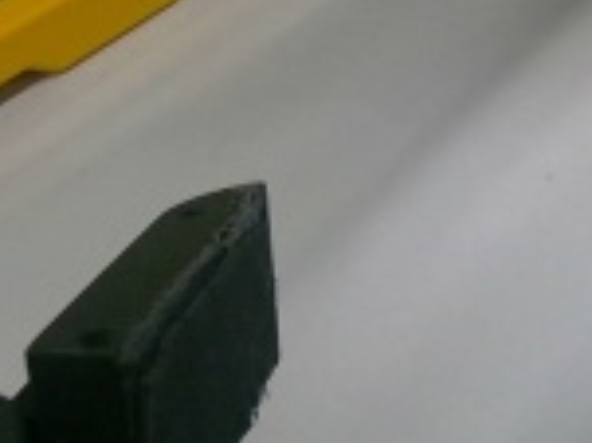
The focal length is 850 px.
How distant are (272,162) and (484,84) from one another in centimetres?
7.1

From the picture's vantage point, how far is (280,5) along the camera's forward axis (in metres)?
0.303

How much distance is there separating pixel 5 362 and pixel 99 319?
6.34 inches

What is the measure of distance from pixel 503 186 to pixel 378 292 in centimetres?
5.0

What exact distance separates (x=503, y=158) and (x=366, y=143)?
0.136ft

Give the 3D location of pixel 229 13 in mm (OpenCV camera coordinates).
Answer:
(-21, -72, 303)

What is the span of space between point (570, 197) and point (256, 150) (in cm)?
9.4

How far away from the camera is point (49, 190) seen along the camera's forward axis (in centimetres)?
26.4

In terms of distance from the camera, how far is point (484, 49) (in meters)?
0.277

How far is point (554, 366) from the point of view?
0.204m

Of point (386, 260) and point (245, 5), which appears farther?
point (245, 5)

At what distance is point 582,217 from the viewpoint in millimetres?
230

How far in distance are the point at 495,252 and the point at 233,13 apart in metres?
0.133

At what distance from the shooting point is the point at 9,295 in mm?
242

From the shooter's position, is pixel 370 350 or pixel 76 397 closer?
pixel 76 397

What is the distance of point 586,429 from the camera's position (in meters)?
0.193

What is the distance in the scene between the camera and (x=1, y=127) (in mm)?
282

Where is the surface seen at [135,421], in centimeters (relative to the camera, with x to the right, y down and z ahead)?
(-1.3, 1.6, 7.6)

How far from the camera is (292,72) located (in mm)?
281

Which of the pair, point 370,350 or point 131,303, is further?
point 370,350

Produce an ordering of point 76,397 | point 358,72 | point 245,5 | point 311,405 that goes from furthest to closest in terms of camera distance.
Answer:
point 245,5 → point 358,72 → point 311,405 → point 76,397

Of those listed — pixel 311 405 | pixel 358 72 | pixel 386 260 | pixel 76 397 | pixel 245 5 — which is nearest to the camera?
pixel 76 397

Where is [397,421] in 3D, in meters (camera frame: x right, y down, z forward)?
(0.024, 0.047, 0.202)
